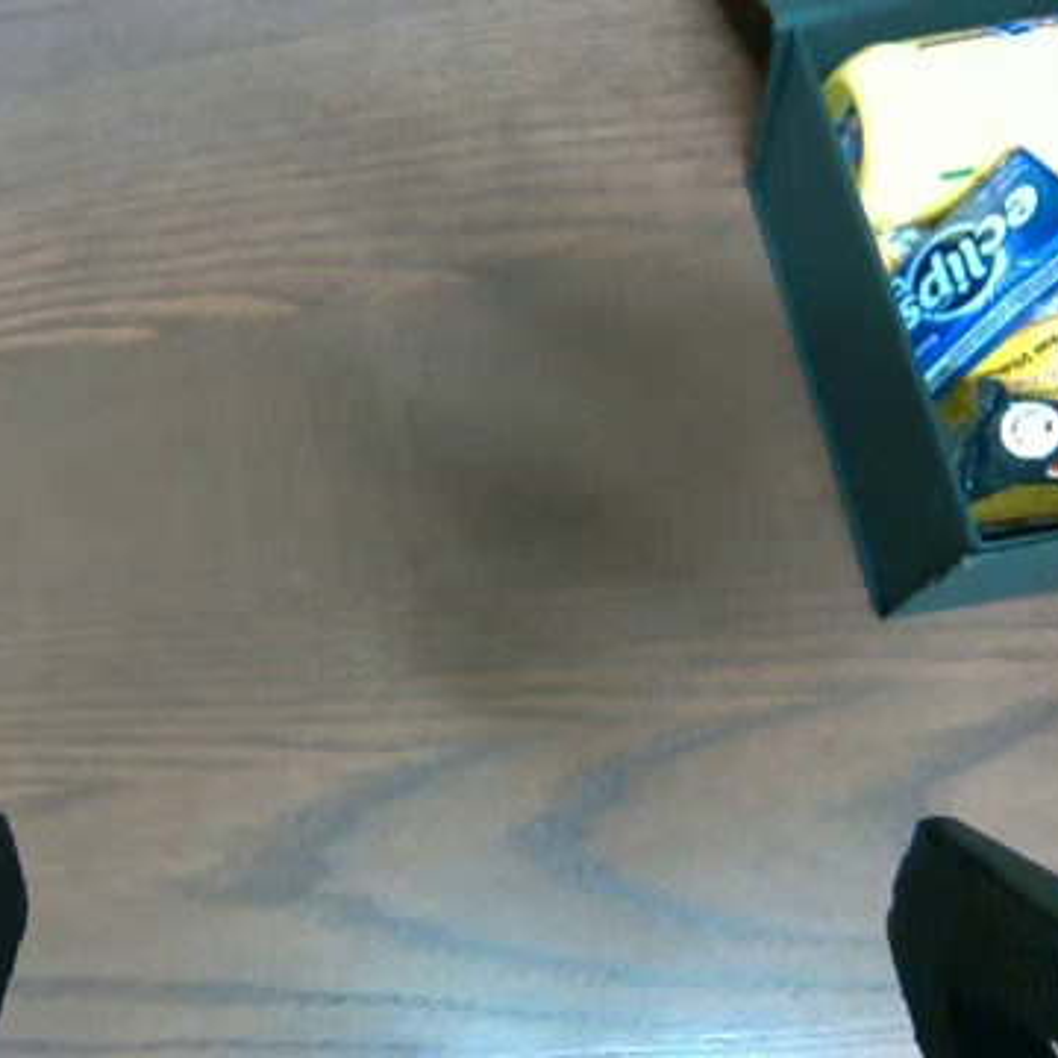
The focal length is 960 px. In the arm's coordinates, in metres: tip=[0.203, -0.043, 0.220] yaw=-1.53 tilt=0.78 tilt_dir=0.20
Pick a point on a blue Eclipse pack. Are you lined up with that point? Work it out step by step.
Blue Eclipse pack: pixel (1024, 233)
Going straight down, the gripper lands at: (547, 850)
Offset right in the image ≈ 0.155 m
Offset up in the image ≈ 0.185 m
Image right, in the arm's axes = (cos(yaw), sin(yaw)) = (cos(-1.53), sin(-1.53)) = (0.041, -0.999)
Image up, in the arm's axes = (-sin(yaw), cos(yaw)) = (0.999, 0.041)
Move = offset right × image right + offset up × image up = 0.155 × (0.041, -0.999) + 0.185 × (0.999, 0.041) = (0.191, -0.147) m
Target = tip + move = (0.203, -0.043) + (0.191, -0.147) = (0.394, -0.190) m
Distance to move = √(0.191² + (-0.147)²) = 0.241 m
Lined up (within 0.02 m)? 0.241 ≥ 0.02, so no
